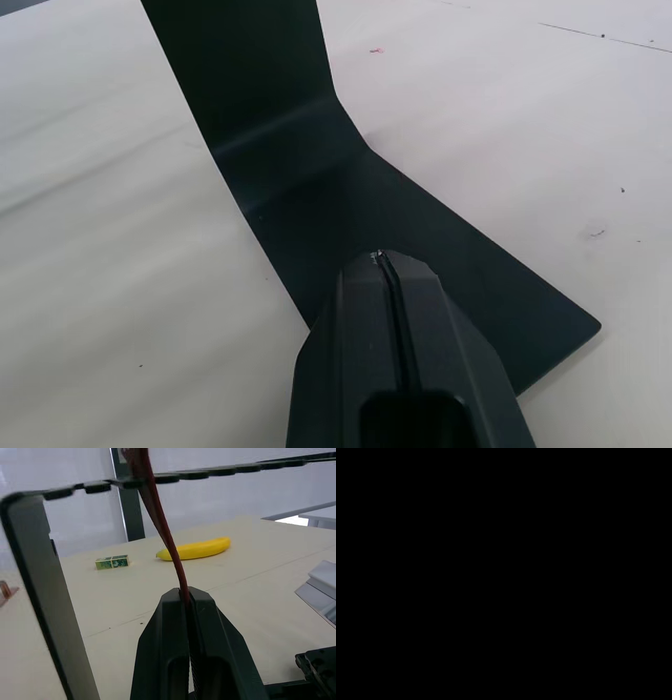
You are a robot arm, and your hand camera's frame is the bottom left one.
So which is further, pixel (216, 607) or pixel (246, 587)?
pixel (246, 587)

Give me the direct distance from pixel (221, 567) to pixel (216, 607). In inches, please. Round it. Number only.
15

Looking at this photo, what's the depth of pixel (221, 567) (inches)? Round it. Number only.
17

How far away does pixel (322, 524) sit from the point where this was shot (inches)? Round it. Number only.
35

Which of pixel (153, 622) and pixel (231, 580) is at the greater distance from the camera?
pixel (231, 580)

